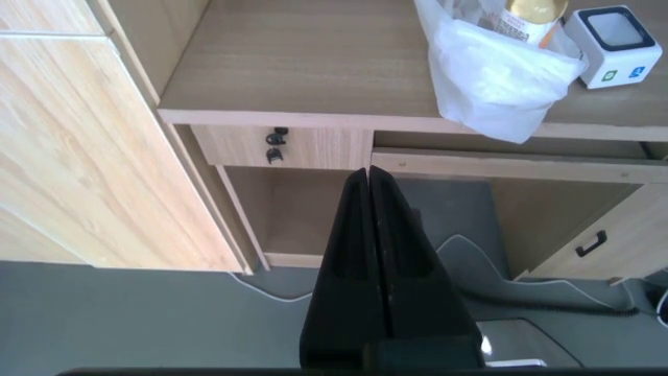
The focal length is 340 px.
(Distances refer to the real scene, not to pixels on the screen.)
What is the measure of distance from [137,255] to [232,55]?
0.674 meters

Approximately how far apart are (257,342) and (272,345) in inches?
1.89

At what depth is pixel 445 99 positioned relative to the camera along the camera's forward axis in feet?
1.571

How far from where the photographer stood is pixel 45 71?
0.471 m

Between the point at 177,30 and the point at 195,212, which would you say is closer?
the point at 177,30

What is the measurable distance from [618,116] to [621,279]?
2.724 ft

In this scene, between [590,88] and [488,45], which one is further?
[590,88]

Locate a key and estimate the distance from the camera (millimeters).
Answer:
[275, 155], 575 millimeters

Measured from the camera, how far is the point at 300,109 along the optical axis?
51.4 centimetres

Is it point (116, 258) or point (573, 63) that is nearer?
point (573, 63)

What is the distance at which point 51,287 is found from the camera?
3.712ft

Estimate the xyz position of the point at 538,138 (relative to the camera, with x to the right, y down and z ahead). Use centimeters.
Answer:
(35.1, -9.6, 58.6)

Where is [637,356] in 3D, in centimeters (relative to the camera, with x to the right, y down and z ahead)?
(87.4, 46.2, 99.0)

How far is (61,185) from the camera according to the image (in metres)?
0.702

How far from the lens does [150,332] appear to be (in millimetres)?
1046

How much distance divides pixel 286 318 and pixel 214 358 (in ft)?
0.757

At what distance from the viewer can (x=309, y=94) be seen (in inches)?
20.97

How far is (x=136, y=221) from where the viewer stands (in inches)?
31.97
